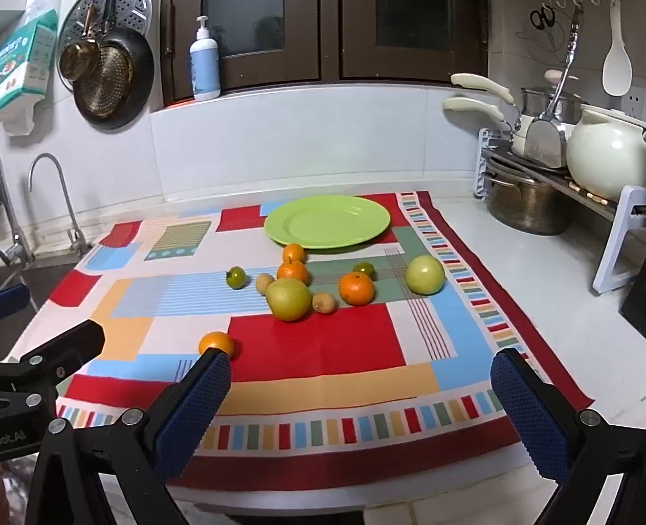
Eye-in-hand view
Could you check which is nearer to the camera, point [403, 491] or point [234, 51]?
point [403, 491]
Estimate depth: point [440, 53]. In inches, please. Round it.
22 inches
Length of the straight line joining point [457, 225] and point [291, 316] in inches? Round it.
15 inches
Pick the farther one: point [264, 18] or point [330, 495].
point [264, 18]
What distance is point [291, 316] from the camera at in inches? Round it.
13 inches
How far does the camera sit from point [457, 225] in inches? Round it.
21 inches
